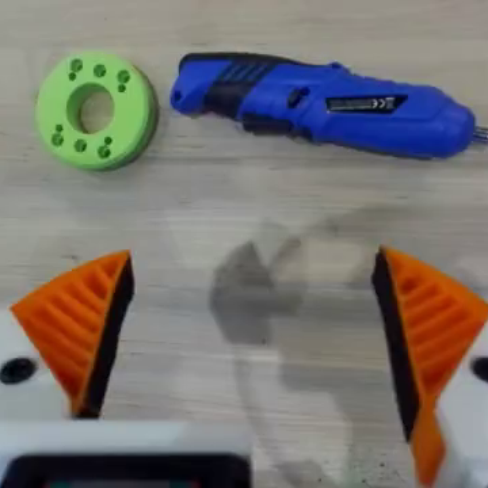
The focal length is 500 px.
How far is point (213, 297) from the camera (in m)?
0.371
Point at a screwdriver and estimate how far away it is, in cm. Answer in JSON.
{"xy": [323, 103], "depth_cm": 31.9}
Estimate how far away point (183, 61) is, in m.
0.348
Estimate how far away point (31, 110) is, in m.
0.393
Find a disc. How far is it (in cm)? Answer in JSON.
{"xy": [96, 109], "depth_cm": 38.3}
